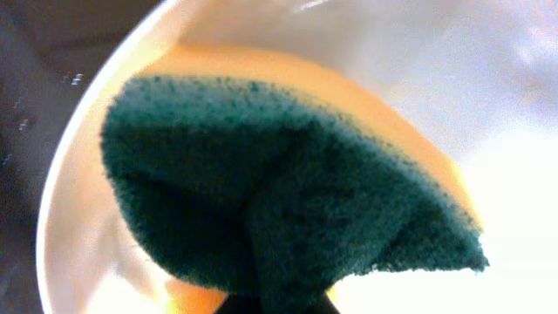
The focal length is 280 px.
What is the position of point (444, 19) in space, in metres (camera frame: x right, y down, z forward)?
(0.047, -0.039, 0.080)

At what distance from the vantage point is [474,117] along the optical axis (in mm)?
93

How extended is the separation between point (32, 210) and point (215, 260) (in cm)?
5.5

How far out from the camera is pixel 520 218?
4.31 inches

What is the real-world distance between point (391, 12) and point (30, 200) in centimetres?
11.5

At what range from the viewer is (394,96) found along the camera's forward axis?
0.088 metres

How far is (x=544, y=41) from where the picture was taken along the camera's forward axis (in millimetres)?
83

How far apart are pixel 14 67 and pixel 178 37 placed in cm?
4.0

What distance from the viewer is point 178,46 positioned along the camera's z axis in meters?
0.073

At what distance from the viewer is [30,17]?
6.5cm

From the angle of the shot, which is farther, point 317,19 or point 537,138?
point 537,138

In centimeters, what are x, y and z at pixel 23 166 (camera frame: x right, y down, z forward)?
(-7.0, 0.2, 7.6)

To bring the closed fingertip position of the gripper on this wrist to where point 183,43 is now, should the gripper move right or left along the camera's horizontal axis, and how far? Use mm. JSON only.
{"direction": "left", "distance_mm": 24}

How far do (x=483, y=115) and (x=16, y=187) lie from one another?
144mm

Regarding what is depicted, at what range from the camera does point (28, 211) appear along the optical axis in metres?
0.081

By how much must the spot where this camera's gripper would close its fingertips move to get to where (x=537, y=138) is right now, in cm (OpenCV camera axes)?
(9.0, -4.0, 0.2)

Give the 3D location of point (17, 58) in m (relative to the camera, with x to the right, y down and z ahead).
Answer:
(-0.063, -0.024, 0.067)

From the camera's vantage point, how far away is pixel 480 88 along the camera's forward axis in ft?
0.293

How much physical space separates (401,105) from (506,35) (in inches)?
1.38

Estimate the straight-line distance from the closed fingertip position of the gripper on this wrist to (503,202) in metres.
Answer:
0.088

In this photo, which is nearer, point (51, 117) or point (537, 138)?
point (51, 117)

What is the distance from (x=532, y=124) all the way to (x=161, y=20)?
119 mm

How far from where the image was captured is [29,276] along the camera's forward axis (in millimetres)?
87
